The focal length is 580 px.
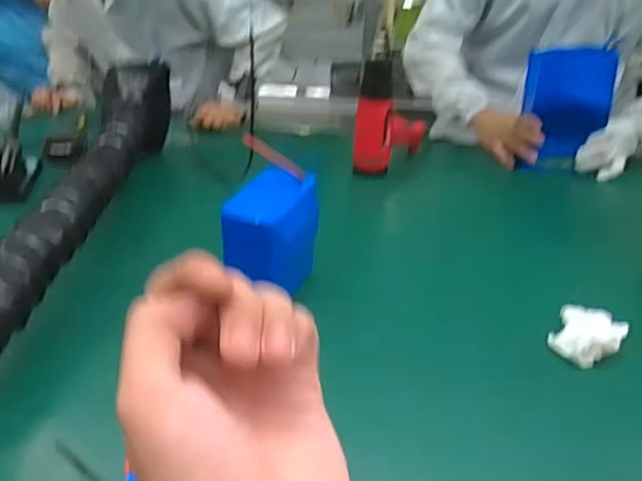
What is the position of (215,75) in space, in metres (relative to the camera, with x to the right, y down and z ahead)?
(-0.266, -0.415, 1.445)

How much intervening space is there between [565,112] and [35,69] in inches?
65.61

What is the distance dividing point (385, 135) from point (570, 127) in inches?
14.79

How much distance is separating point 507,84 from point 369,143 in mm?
424

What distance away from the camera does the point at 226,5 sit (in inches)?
50.13

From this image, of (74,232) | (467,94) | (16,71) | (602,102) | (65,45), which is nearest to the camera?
(74,232)

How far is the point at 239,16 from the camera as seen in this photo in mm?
1298

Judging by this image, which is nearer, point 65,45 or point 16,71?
point 65,45

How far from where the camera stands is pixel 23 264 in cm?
65.0

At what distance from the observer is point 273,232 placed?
0.70 metres

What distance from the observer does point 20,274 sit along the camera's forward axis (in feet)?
2.11

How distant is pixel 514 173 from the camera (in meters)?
1.23

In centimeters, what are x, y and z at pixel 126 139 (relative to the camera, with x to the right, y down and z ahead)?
(-33.7, -17.5, 99.5)

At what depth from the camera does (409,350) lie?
746mm

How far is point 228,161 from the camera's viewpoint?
1.23m

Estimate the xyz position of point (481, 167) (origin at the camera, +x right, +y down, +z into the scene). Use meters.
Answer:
(0.352, -0.161, 1.270)

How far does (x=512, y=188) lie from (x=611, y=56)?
0.31 m

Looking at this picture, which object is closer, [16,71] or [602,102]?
[602,102]

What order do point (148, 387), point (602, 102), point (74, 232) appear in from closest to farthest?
point (148, 387) < point (74, 232) < point (602, 102)

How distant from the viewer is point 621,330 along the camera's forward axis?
0.70 metres

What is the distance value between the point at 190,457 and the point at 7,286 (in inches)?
20.91

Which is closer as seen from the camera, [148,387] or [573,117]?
[148,387]

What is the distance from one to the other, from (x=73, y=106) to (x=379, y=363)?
3.353 feet
